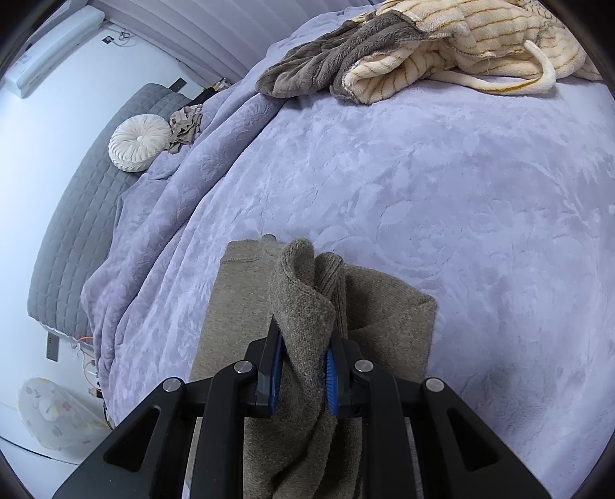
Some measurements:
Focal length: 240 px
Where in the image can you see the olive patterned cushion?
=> I don't see the olive patterned cushion anywhere in the frame.
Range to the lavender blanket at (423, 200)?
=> About 163 mm.
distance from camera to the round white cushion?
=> Approximately 896 mm.
